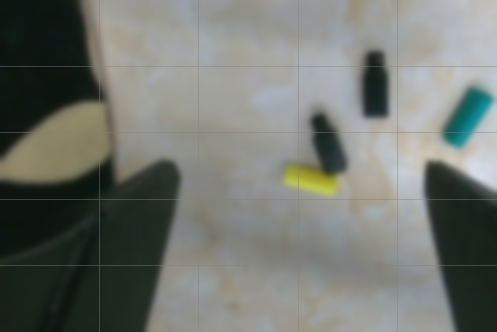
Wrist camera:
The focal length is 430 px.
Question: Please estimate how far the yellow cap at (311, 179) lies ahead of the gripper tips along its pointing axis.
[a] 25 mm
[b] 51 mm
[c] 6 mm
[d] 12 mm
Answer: [b]

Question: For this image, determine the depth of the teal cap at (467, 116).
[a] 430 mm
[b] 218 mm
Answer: [b]

